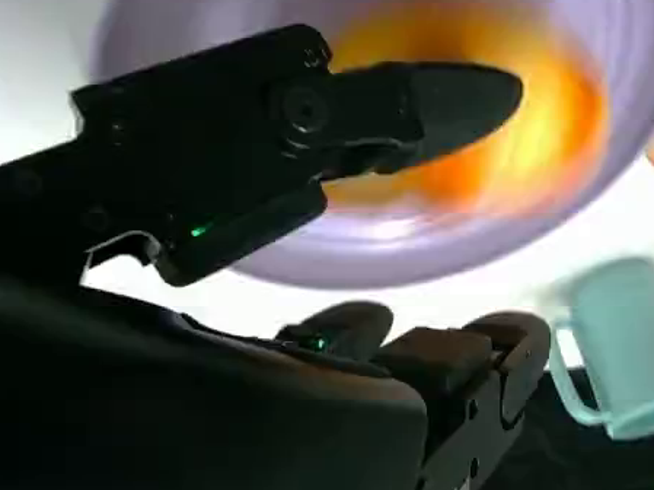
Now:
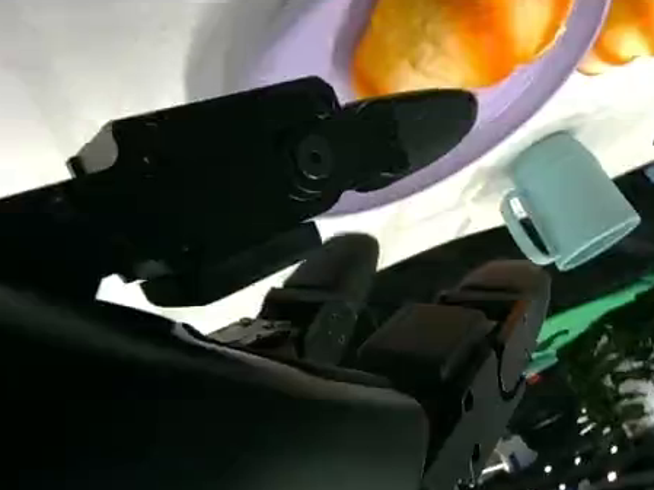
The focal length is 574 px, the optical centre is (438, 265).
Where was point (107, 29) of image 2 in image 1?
out of view
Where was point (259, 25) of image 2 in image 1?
out of view
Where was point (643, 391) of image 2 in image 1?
out of view
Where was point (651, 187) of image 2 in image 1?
out of view
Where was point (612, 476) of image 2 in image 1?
out of view
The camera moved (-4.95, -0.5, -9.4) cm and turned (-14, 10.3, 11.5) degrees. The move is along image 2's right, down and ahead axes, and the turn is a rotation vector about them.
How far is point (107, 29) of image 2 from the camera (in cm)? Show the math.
Same point in image 1: out of view, so can't triangulate
Depth by eye ≈ 18.1 cm
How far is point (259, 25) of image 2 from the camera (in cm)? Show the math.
Same point in image 1: out of view, so can't triangulate
Depth by eye ≈ 21.2 cm
